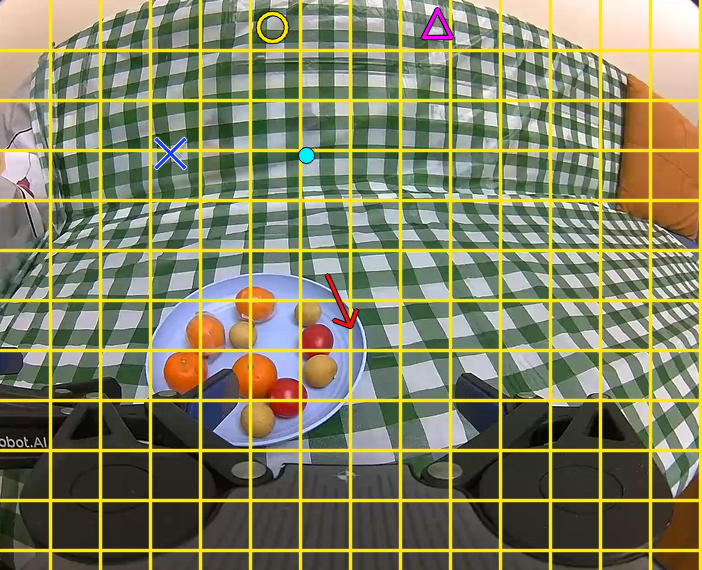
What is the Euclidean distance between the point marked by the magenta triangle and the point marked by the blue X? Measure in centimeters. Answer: Roughly 57.2 cm
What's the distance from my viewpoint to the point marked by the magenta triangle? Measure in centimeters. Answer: Roughly 48.9 cm
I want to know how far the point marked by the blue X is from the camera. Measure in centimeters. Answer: Roughly 51.0 cm
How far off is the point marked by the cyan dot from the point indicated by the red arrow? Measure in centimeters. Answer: Roughly 39.1 cm
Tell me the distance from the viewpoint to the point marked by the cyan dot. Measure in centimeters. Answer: Roughly 57.1 cm
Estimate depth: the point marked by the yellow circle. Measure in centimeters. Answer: Roughly 44.8 cm
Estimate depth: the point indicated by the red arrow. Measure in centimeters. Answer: Roughly 30.6 cm
